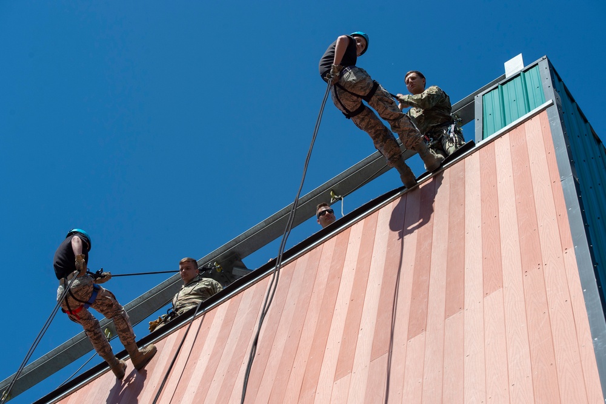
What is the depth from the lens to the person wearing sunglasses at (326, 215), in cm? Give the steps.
Edge pixels: (323, 202), (323, 228)
Physical span parallel to the image plane ≈ 33.4 cm
Span in pixels = 228 − 202 = 26 px
Focal length ≈ 700 px
Distance from the camera = focal length × physical span ÷ span in pixels = 700 × 33.4 ÷ 26 = 899.2 cm
